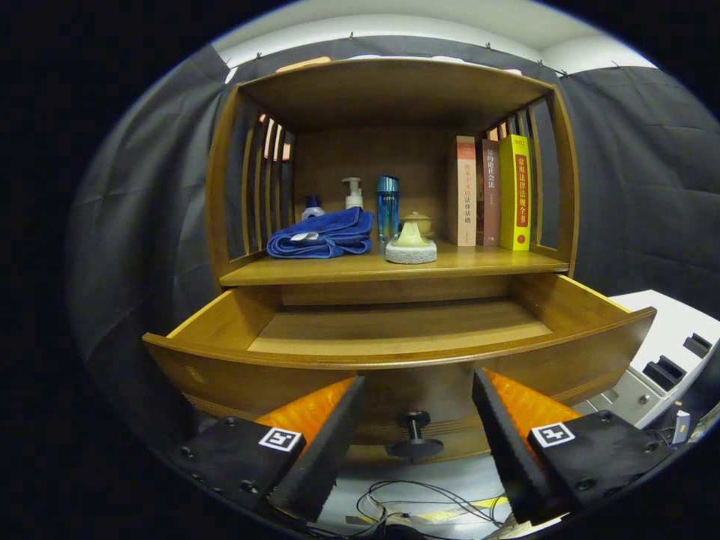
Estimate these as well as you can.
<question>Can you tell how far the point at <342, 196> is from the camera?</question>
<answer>0.634 m</answer>
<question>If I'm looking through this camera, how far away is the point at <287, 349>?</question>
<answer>0.353 m</answer>
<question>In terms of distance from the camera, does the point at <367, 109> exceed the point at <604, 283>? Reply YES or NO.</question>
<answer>NO</answer>
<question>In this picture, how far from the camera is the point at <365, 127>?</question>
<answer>0.575 m</answer>
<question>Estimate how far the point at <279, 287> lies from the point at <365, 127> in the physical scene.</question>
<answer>0.526 m</answer>
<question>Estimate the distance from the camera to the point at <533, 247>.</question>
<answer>0.382 m</answer>
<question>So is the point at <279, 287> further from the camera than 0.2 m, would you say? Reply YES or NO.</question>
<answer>YES</answer>
